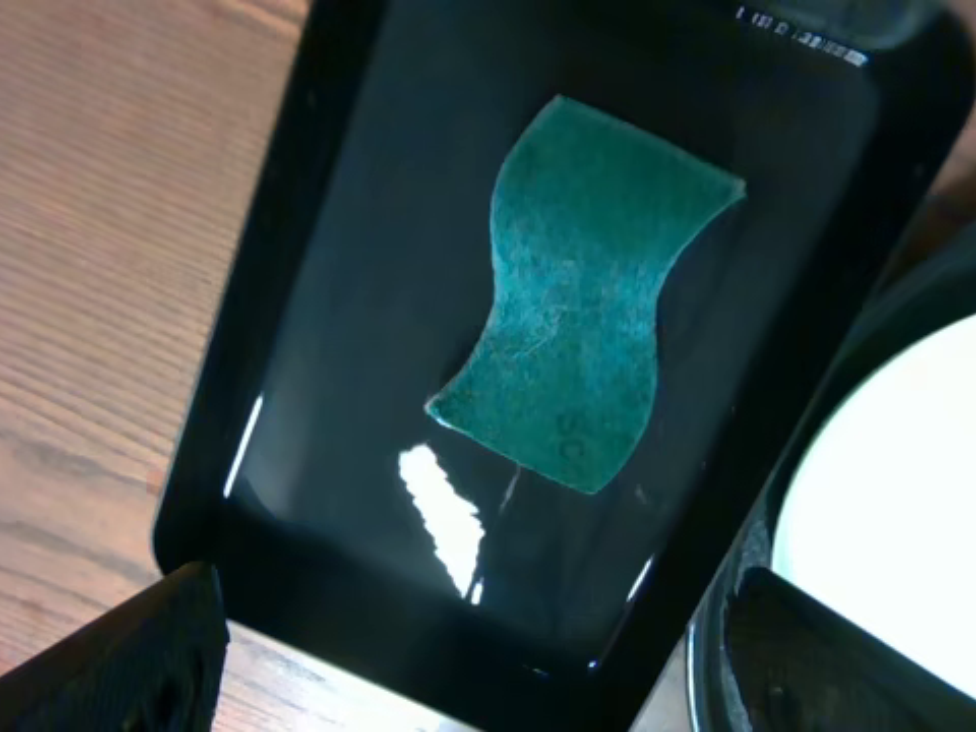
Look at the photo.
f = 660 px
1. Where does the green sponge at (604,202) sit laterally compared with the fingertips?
Right by 0.04 m
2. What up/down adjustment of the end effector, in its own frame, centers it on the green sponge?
Up by 0.03 m
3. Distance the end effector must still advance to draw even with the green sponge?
0.14 m
